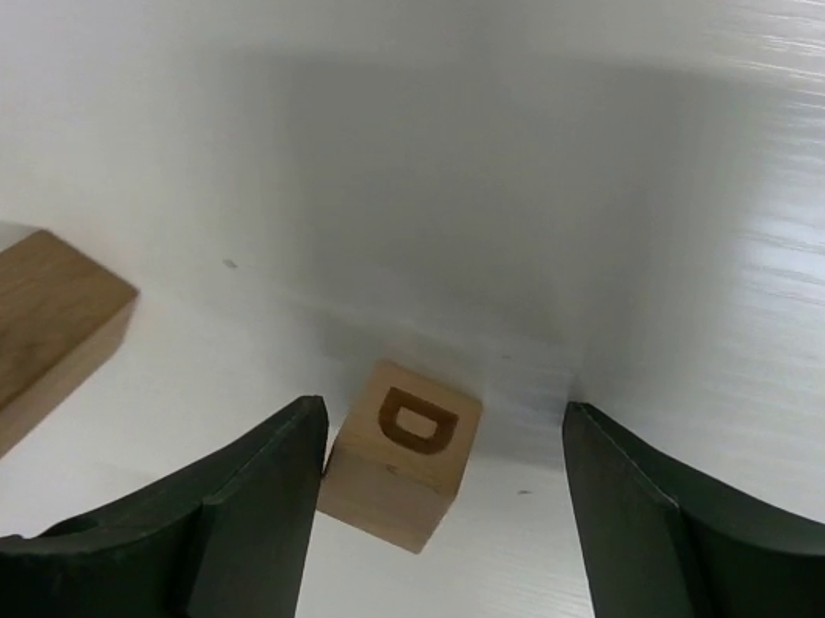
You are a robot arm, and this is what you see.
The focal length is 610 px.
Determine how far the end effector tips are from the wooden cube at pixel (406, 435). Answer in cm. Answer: 1.3
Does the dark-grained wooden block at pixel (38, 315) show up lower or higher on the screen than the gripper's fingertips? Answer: higher
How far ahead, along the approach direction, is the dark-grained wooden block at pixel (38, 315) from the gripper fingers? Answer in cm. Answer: 1.5
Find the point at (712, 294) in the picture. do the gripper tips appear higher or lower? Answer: lower
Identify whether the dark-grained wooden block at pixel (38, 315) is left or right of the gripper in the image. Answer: left
